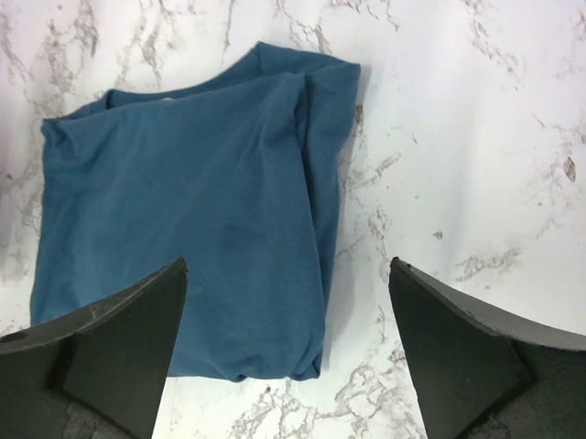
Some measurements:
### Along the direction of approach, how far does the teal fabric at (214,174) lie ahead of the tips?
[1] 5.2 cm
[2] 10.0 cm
[2] 10.0 cm

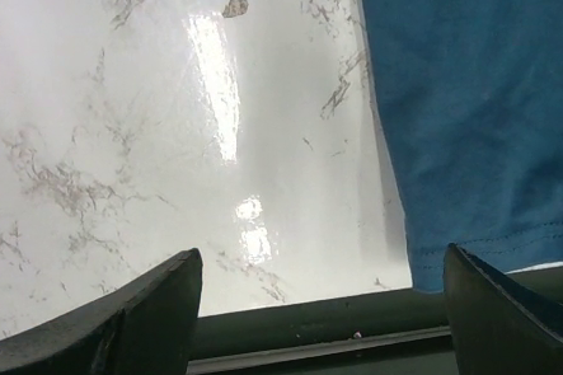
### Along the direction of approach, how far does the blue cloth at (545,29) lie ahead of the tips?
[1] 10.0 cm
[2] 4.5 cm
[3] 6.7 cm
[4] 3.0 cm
[1] 10.0 cm

